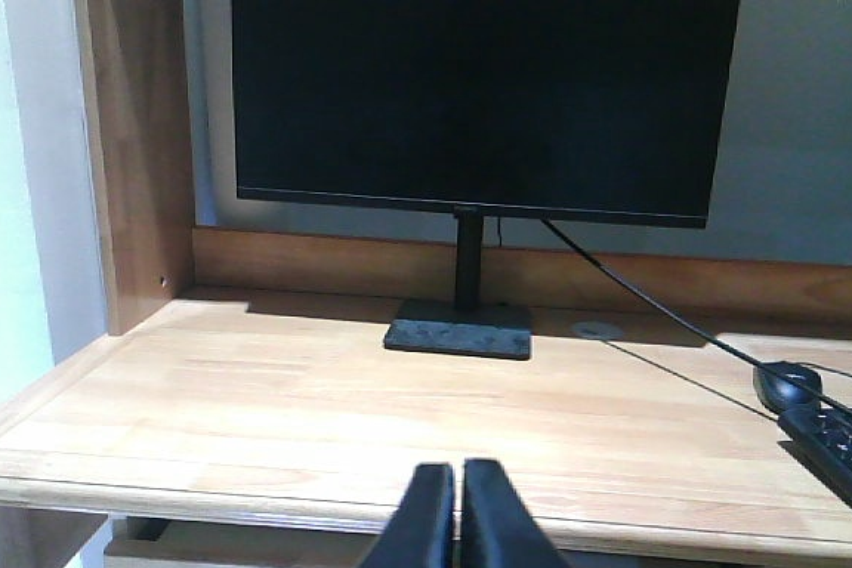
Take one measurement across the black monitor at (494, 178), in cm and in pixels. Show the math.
Physical size ~ 55.7 cm
Endpoints: (237, 178), (712, 178)
Apparent size = 712 - 237 = 475 px
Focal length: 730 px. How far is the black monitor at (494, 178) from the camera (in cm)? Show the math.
Distance = focal length * physical size / apparent size = 730 * 55.7 / 475 = 85.6 cm
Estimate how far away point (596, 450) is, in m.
0.647
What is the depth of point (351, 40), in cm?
81.2
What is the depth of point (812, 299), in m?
1.026
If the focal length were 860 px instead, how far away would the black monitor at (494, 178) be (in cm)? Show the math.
Distance = focal length * physical size / apparent size = 860 * 55.7 / 475 = 100.8 cm
